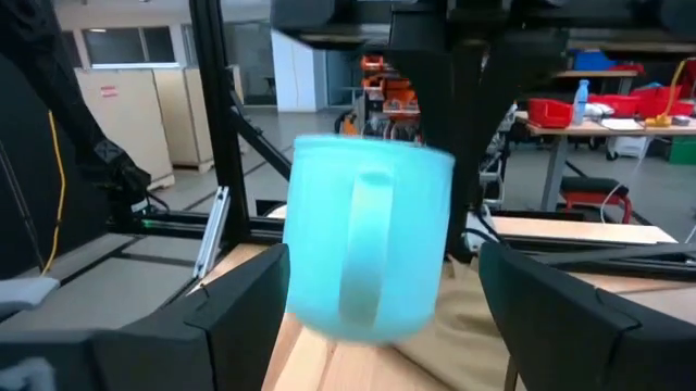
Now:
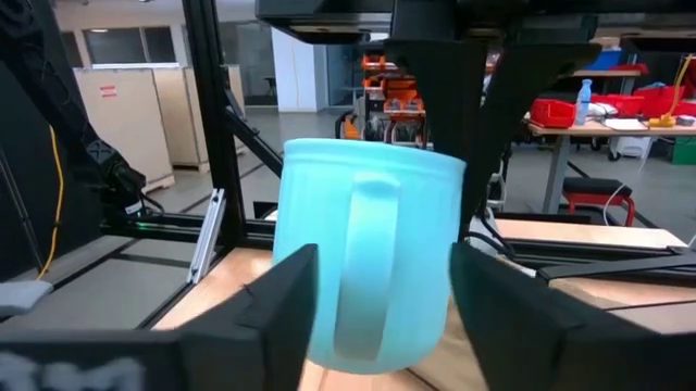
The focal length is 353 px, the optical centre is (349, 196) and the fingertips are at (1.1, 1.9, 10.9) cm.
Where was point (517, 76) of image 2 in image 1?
[503, 82]
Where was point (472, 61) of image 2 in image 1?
[463, 67]
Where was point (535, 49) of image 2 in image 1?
[519, 59]
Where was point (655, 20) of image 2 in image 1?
[620, 35]
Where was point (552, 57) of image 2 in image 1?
[534, 65]
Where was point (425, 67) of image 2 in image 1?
[419, 74]
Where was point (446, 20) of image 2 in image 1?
[437, 33]
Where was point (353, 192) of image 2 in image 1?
[355, 187]
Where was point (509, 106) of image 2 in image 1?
[497, 108]
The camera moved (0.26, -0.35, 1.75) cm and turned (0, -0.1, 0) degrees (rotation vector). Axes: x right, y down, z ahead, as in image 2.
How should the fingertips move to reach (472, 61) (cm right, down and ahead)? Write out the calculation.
Same point in image 1: (463, 67)
Lens distortion: small
Corrected for the turn = (463, 67) rotated by (0, 0.1, 0) degrees = (464, 67)
Disparity in x = 464 - 472 = -8 px, too small to triangulate
Depth ≈ 13.3 cm
Right of the camera = (x - centre x) * depth / focal length = (472 - 349) * 13.3 / 353 = 4.6 cm
Down from the camera = (y - centre y) * depth / focal length = (61 - 196) * 13.3 / 353 = -5.1 cm
From the fingertips = (right, down, depth) - fingertips = (4.6, -5.1, 13.3) - (1.1, 1.9, 10.9) = (3.5, -7.0, 2.4) cm
Between the fingers? no
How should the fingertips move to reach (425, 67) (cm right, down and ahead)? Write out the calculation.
Same point in image 1: (419, 74)
Lens distortion: small
Corrected for the turn = (419, 74) rotated by (0, 0.1, 0) degrees = (420, 74)
Disparity in y = 74 - 67 = 7 px, too small to triangulate
Depth ≈ 13.5 cm
Right of the camera = (x - centre x) * depth / focal length = (425 - 349) * 13.5 / 353 = 2.9 cm
Down from the camera = (y - centre y) * depth / focal length = (67 - 196) * 13.5 / 353 = -4.9 cm
From the fingertips = (right, down, depth) - fingertips = (2.9, -4.9, 13.5) - (1.1, 1.9, 10.9) = (1.8, -6.8, 2.6) cm
Between the fingers? no
